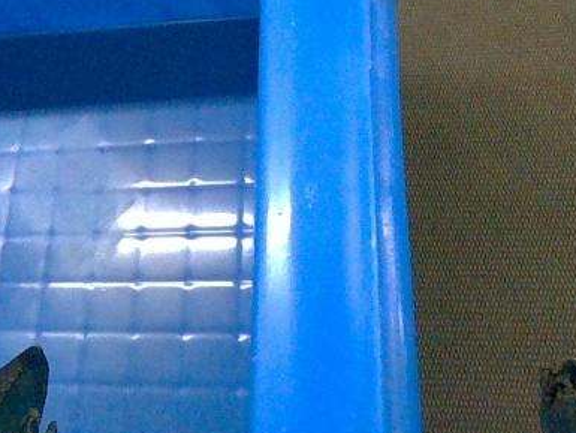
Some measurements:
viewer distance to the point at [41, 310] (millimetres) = 244
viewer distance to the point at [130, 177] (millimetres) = 263
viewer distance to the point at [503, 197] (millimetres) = 254
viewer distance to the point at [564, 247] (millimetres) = 243
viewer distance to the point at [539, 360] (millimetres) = 227
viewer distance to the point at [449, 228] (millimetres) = 250
